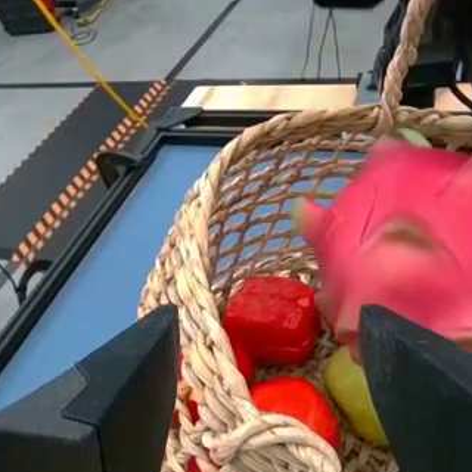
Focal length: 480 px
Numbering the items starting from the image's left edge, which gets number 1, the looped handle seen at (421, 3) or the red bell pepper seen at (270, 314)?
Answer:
the red bell pepper
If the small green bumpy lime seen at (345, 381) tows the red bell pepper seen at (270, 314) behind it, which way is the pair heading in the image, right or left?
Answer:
right
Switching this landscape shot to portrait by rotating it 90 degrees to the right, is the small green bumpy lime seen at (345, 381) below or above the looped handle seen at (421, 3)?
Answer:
above
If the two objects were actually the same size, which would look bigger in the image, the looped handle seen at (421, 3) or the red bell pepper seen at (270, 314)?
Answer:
the looped handle
